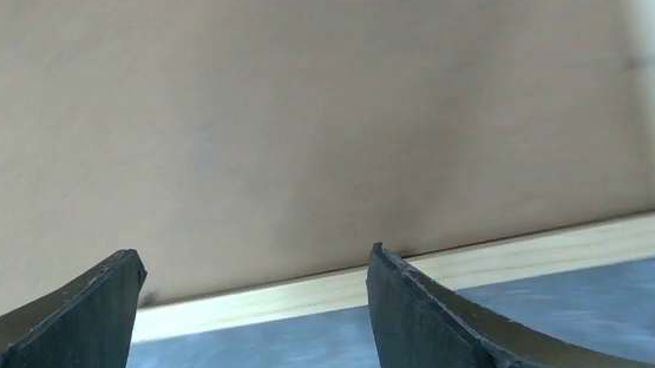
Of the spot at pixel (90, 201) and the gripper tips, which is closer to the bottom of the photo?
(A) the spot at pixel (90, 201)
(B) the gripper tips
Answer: (B) the gripper tips
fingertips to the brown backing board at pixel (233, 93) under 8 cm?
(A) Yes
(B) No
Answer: (B) No
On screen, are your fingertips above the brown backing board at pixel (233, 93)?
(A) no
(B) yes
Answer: (A) no
